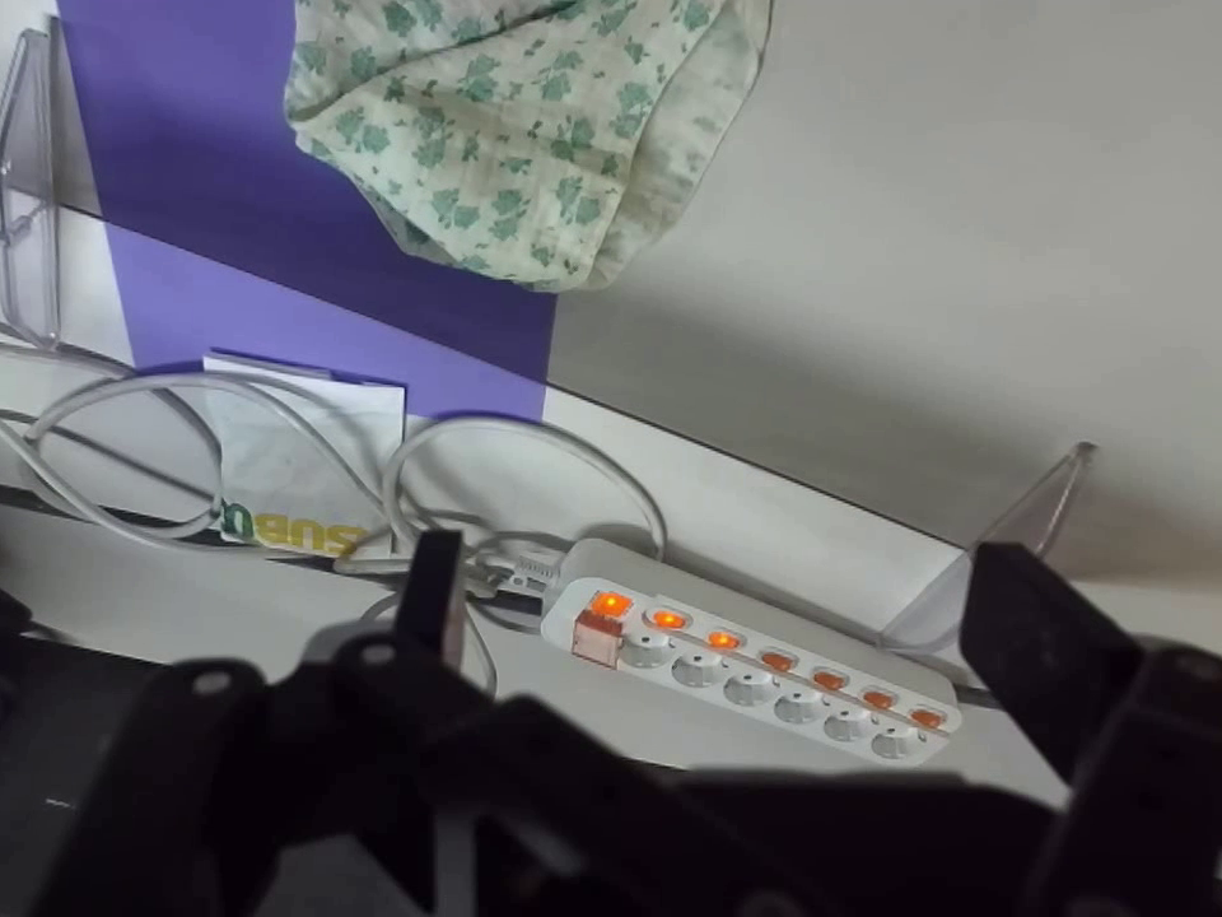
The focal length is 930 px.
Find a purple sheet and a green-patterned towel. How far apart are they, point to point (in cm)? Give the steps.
Purple sheet: pixel (209, 182), depth ≈ 50.5 cm
Green-patterned towel: pixel (519, 119), depth ≈ 43.7 cm
Offset in the image plane ≈ 17.0 cm
Depth offset = 50.5 − 43.7 = 6.8 cm
Total distance = √(offset in the image plane² + depth offset²) = √(17.0² + 6.8²) = 18.3 cm
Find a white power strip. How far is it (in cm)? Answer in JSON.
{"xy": [644, 619], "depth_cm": 62.2}
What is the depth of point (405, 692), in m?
0.108
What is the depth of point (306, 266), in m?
0.530
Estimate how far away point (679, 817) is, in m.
0.079
